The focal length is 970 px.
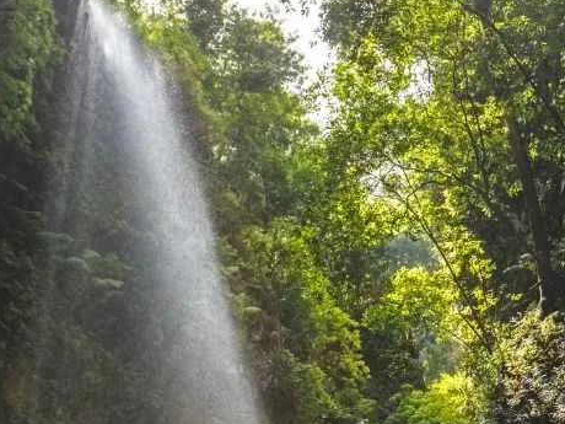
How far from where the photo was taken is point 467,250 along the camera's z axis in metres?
20.7

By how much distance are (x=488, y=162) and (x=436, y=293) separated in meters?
3.32

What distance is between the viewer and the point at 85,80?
17260 mm

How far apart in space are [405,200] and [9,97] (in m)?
10.1

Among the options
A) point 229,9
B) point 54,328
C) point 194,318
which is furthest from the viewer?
point 229,9

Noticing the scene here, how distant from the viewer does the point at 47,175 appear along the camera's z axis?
1431cm

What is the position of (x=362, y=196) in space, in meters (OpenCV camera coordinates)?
(1.61, -0.31, 19.57)

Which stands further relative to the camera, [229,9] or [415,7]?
[229,9]

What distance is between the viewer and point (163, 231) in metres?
16.5

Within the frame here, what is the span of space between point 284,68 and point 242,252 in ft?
34.7

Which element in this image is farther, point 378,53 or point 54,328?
point 378,53

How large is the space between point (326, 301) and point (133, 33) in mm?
7004

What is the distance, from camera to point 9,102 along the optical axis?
40.9 feet

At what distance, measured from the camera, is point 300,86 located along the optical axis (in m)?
28.2

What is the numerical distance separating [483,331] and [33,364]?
981cm

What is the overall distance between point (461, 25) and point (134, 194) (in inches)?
257

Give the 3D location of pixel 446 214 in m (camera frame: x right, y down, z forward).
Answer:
(3.60, 0.07, 21.45)

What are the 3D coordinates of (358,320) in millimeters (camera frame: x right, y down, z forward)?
(2047, 2934, 26219)

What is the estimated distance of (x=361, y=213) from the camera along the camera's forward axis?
65.7 ft

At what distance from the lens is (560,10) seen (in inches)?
601

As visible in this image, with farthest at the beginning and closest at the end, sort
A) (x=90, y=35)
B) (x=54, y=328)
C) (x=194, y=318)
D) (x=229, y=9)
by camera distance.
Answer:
(x=229, y=9) → (x=90, y=35) → (x=194, y=318) → (x=54, y=328)

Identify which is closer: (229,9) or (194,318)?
(194,318)

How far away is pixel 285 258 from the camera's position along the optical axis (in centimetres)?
1975
